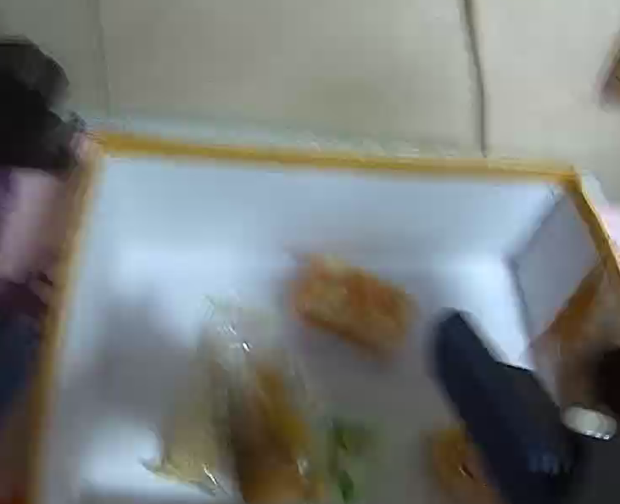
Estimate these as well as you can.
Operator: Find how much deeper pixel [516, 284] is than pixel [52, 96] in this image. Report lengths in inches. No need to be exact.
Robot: I'd say 3 inches.
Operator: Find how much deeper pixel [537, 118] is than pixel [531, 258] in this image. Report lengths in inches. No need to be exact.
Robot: I'd say 3 inches.
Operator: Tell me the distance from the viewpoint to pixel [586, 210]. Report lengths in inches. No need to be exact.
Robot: 12 inches, roughly.
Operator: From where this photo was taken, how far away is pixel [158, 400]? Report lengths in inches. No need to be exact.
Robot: It's 12 inches away.
